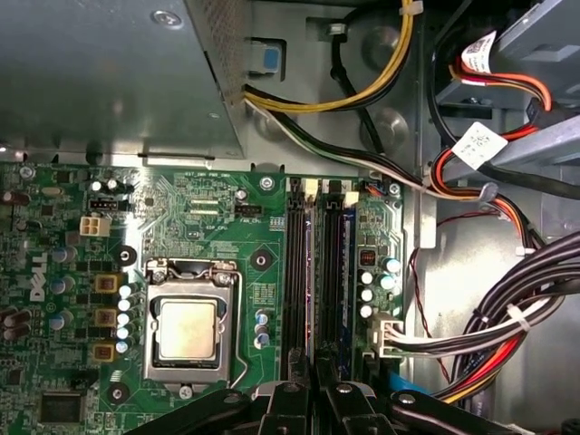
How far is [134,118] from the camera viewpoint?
0.466 feet

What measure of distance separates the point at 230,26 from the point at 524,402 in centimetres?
26.7

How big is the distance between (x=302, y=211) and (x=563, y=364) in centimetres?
19.7

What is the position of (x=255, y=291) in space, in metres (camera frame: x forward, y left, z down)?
(0.200, 0.019, 0.038)

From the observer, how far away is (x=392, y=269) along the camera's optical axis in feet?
0.644

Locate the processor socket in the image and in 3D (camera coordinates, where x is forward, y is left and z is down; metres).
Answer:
(188, 330), at (0.192, 0.053, 0.058)

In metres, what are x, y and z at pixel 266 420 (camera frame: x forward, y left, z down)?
(0.086, 0.005, 0.048)

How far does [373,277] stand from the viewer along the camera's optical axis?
0.645 feet

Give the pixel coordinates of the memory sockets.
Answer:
[313,271]

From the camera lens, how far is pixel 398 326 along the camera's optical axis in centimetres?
17.9

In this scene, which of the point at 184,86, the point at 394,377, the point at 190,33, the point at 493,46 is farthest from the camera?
the point at 394,377

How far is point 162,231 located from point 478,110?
0.652 feet

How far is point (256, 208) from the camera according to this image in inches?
7.88

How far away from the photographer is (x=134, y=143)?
7.16 inches

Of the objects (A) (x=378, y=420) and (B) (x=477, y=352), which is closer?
(A) (x=378, y=420)

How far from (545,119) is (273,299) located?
148 millimetres

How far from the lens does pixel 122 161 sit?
20.6cm

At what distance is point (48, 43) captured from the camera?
0.281 ft

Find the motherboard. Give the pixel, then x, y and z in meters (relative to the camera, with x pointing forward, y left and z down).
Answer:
(209, 209), at (0.201, 0.044, -0.007)

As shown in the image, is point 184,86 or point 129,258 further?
point 129,258
